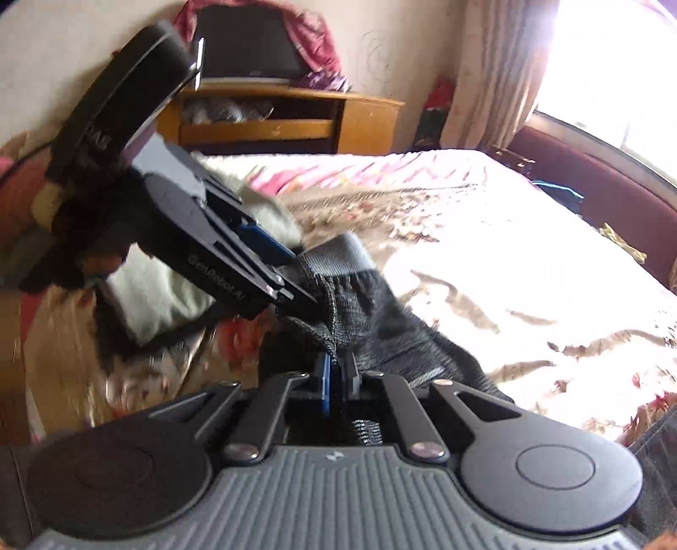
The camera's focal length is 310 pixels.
**Question:** Let me know the depth of point <507, 275>.
**Answer:** approximately 410 millimeters

**Question:** Let me know the depth of point <204, 420>.
**Answer:** approximately 63 millimeters

**Question:** Let me know the depth of point <208, 114>.
**Answer:** approximately 876 millimeters

**Question:** Let me know the depth of point <528, 145>.
**Answer:** approximately 1594 millimeters

**Question:** Let me know the depth of point <239, 135>.
**Answer:** approximately 952 millimeters

**Question:** Let me know the depth of point <238, 346>.
**Answer:** approximately 267 millimeters

**Question:** What's the depth of point <332, 180> in this frame?
**Answer:** approximately 611 millimeters

**Question:** Roughly how far is point <507, 275> from point <204, 420> in the actual scene?
**Answer:** approximately 452 millimeters

